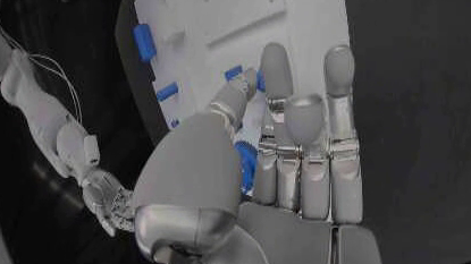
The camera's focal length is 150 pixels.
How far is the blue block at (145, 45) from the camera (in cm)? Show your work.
Physical size ≈ 6.6 cm
Endpoints: (139, 24), (150, 60)
Apparent size = √((150 − 139)² + (60 − 24)²) = 38 px
Distance = focal length × physical size ÷ apparent size = 150 × 6.6 ÷ 38 = 26.1 cm
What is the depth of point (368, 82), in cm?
10.8
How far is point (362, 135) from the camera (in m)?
0.127
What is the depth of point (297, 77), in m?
0.140
